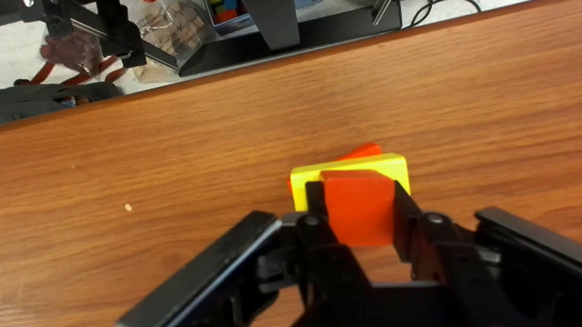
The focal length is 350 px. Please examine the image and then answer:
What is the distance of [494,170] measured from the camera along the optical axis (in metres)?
0.24

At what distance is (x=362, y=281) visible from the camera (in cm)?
8.8

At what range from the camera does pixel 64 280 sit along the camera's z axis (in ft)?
0.88

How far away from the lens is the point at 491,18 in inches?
8.95

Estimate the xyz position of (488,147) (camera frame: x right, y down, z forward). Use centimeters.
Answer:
(13.2, -1.1, 23.5)

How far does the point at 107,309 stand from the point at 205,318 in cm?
23.0

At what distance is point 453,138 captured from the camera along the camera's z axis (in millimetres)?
236

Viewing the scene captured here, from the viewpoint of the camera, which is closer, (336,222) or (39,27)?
(336,222)

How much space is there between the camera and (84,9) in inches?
11.20

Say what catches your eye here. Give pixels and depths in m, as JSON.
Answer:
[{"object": "orange block", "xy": [359, 213], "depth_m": 0.152}]

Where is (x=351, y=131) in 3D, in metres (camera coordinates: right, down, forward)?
(0.042, -0.022, 0.241)

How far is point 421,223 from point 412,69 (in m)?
0.14

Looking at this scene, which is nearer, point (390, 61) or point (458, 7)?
point (390, 61)

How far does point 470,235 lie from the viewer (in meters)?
0.12

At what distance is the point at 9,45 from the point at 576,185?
133.0 centimetres

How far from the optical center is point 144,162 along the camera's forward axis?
0.25 m

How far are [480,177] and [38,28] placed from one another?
1218 mm

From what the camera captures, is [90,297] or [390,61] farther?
[90,297]
